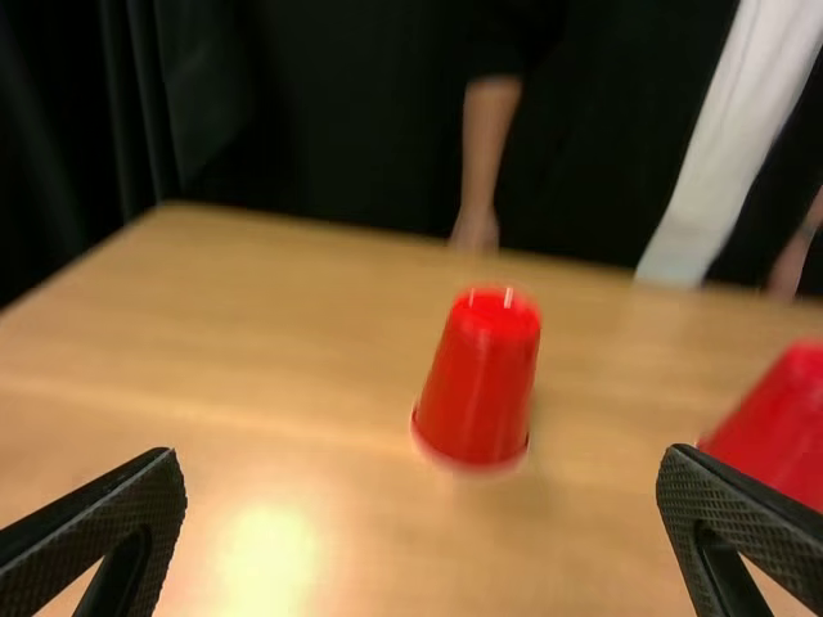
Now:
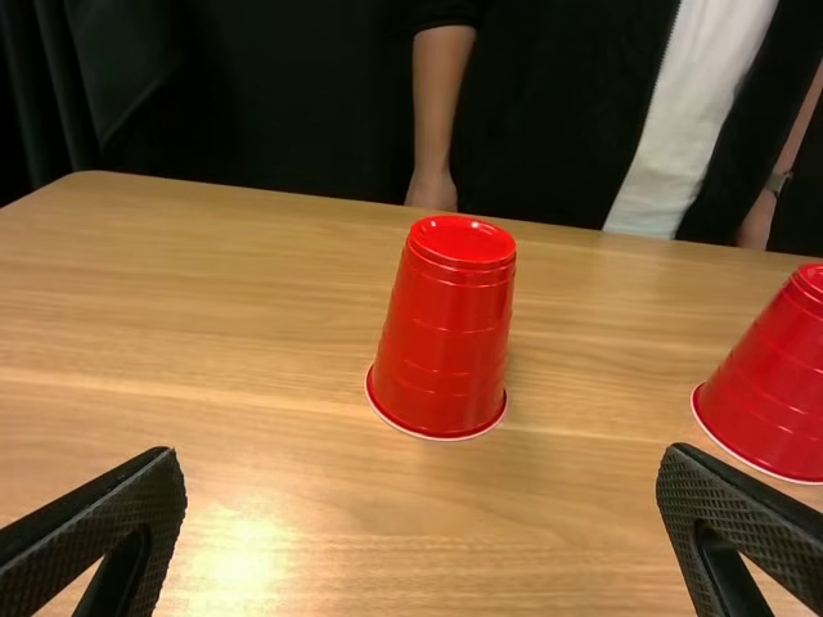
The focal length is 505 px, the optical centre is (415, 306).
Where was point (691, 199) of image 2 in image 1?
[720, 247]
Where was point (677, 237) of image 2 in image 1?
[705, 282]
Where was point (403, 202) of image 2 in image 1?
[449, 235]
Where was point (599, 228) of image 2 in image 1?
[632, 271]
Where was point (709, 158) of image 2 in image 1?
[739, 211]
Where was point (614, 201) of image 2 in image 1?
[645, 247]
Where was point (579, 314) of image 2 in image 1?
[602, 360]
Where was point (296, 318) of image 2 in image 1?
[349, 353]
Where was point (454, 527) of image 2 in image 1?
[476, 550]
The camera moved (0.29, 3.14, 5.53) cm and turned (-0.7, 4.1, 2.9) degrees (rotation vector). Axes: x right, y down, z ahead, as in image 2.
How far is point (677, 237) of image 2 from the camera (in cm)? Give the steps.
Same point in image 1: (705, 282)
Lens distortion: small
Without the rotation = (705, 282) rotated by (0.7, -4.1, -2.9) degrees = (657, 264)
Disparity in y = 264 - 237 = 27 px
Pixels from centre = 264 - 306 = -42 px
Depth = (focal length * move down - pixels from centre * move ahead) / disparity = (505 * 3.14 - (-42) * 5.53) / 27 = (1585.7 - (-232.26)) / 27 = 1817.96 / 27 = 67.3 cm
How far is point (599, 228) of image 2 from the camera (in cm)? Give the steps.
Same point in image 1: (632, 271)
Lens distortion: small
Without the rotation = (632, 271) rotated by (0.7, -4.1, -2.9) degrees = (588, 256)
Disparity in y = 256 - 228 = 28 px
Pixels from centre = 256 - 306 = -50 px
Depth = (focal length * move down - pixels from centre * move ahead) / disparity = (505 * 3.14 - (-50) * 5.53) / 28 = (1585.7 - (-276.5)) / 28 = 1862.2 / 28 = 66.5 cm
